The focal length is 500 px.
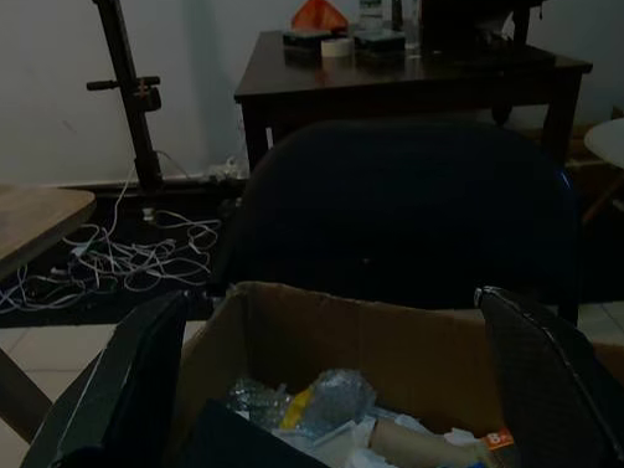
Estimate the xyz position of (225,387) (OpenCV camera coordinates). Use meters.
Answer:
(-0.105, 0.184, 0.607)

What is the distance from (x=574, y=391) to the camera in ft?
0.25

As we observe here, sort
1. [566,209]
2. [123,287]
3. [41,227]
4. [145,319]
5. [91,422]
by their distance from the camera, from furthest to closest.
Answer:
[123,287] → [566,209] → [41,227] → [145,319] → [91,422]

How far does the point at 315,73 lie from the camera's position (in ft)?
3.65

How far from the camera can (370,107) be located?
1.01 metres

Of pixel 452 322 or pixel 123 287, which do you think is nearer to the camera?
pixel 452 322

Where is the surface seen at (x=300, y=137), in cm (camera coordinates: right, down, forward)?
(-1.6, -12.7, 67.3)

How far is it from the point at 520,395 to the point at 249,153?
970 mm

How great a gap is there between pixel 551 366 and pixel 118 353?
2.73 inches

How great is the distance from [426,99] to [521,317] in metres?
0.97

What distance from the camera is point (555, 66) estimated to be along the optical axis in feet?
3.27

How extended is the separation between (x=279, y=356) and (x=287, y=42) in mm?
1066

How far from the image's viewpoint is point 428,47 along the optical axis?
1.29 meters

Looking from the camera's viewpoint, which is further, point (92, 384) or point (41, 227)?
point (41, 227)

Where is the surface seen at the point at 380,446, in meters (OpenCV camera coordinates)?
(0.065, 0.205, 0.495)

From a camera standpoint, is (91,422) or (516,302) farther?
(516,302)

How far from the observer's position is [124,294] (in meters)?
1.58

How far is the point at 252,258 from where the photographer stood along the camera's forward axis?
68.0 cm

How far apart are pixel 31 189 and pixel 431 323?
1.507 feet

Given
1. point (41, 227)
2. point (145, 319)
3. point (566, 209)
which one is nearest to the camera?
point (145, 319)

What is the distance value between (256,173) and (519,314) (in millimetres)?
607

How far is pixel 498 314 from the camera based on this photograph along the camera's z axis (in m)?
0.10

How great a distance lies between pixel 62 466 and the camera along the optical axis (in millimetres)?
63
